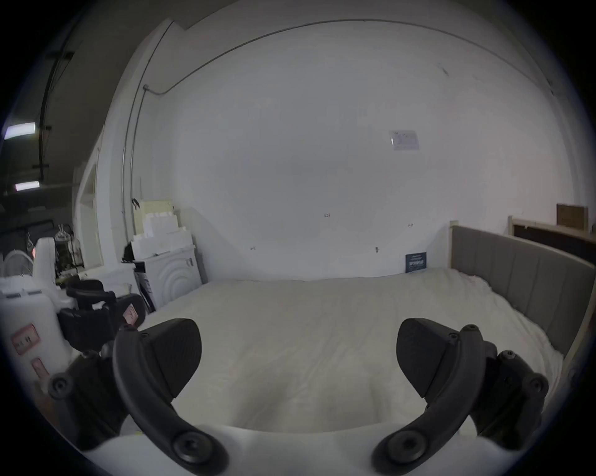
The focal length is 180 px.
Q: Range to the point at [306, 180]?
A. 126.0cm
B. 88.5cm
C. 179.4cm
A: A. 126.0cm
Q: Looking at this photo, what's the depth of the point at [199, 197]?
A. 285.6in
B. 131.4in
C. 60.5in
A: C. 60.5in
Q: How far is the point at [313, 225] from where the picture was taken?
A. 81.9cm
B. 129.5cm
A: B. 129.5cm
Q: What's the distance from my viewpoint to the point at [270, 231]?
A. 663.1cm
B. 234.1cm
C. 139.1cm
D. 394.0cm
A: C. 139.1cm
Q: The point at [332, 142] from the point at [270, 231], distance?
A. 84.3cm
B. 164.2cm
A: A. 84.3cm
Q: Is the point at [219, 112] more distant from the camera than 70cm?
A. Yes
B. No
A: A. Yes
